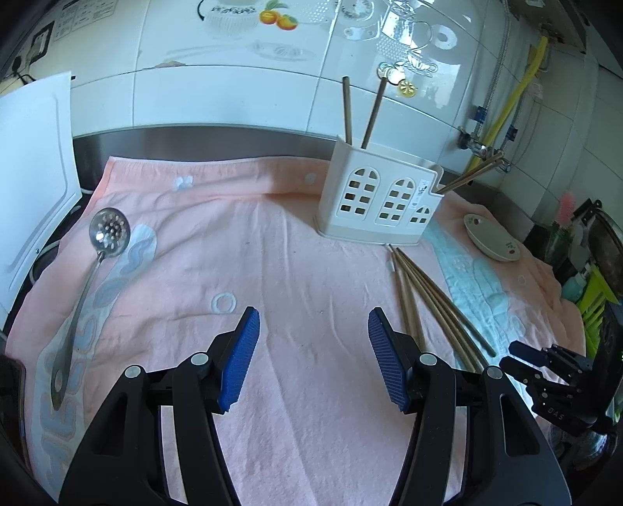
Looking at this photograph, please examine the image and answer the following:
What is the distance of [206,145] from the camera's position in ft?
1.14

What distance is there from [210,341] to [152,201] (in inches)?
10.25

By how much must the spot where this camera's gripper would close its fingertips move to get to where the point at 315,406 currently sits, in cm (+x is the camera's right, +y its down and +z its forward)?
(0.2, 9.5, 4.1)

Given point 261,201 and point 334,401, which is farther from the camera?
point 261,201

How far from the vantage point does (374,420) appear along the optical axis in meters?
0.17

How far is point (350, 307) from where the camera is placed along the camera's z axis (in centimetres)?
26.5

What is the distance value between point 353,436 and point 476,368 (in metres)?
0.18

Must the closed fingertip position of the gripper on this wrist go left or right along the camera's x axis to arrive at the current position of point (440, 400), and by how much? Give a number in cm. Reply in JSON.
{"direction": "right", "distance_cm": 3.7}

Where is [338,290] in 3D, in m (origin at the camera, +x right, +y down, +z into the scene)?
(0.029, 0.046, 0.281)

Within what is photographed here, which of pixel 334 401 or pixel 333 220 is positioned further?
pixel 333 220

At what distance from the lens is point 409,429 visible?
0.16 m

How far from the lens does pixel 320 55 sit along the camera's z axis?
0.990 feet

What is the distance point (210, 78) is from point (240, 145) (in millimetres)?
136

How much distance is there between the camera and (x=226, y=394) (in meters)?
0.06

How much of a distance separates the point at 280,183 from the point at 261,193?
1.51 inches

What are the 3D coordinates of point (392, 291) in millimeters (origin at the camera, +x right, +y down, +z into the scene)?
(103, 52, 301)

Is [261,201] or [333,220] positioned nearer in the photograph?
[333,220]

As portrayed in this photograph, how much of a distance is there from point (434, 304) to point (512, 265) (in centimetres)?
35.1

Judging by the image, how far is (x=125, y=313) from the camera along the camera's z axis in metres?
0.18

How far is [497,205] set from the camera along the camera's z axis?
0.59m

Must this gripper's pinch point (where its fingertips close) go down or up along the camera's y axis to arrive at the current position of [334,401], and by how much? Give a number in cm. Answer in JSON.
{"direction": "down", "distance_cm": 9.4}

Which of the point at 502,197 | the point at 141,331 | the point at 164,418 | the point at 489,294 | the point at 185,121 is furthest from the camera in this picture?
the point at 502,197

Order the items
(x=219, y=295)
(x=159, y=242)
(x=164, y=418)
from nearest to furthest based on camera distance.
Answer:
(x=164, y=418) < (x=219, y=295) < (x=159, y=242)

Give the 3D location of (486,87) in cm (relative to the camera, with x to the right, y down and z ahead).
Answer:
(42.4, -40.2, 36.4)

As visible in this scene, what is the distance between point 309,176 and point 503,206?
2.051 feet

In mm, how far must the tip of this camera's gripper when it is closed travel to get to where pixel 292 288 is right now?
138

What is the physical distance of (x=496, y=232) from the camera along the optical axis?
0.52m
